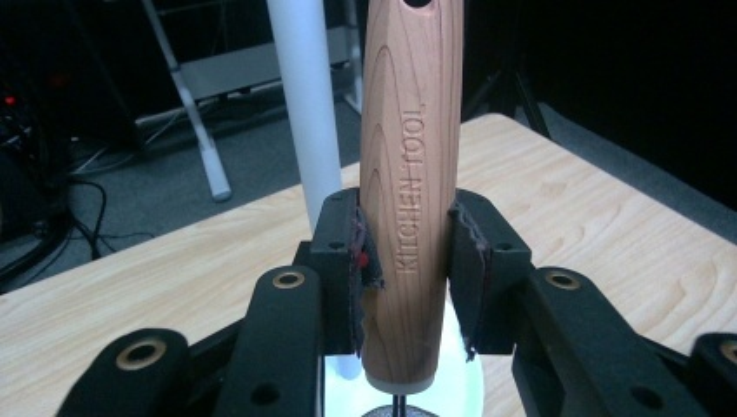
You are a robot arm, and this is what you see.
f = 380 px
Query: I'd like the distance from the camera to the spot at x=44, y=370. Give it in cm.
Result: 32.8
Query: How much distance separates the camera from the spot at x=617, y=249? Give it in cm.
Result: 39.1
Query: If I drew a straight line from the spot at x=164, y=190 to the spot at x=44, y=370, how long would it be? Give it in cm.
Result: 123.7
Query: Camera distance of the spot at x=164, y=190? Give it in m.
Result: 1.440
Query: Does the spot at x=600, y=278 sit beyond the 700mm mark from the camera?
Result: No
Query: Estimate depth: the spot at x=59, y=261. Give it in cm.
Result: 119.2
